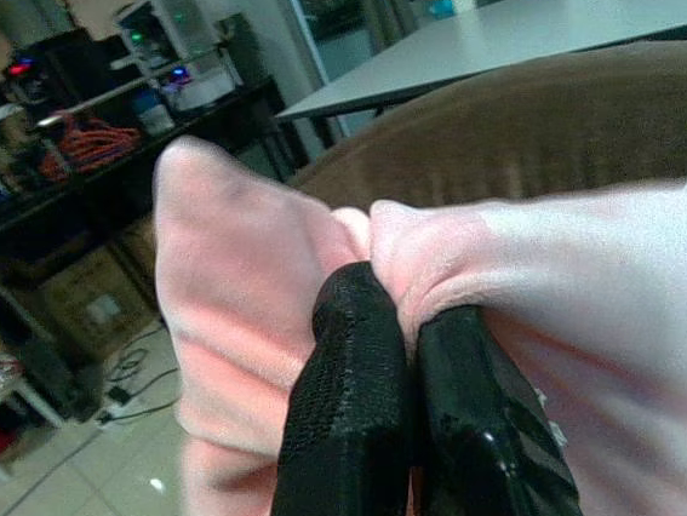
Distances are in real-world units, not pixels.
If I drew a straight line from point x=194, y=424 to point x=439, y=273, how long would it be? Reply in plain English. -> I'd say 2.5 in.
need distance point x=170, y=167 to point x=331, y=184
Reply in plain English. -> Approximately 24.4 in.
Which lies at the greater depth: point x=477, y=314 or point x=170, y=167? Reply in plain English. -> Point x=170, y=167 is the farther one.
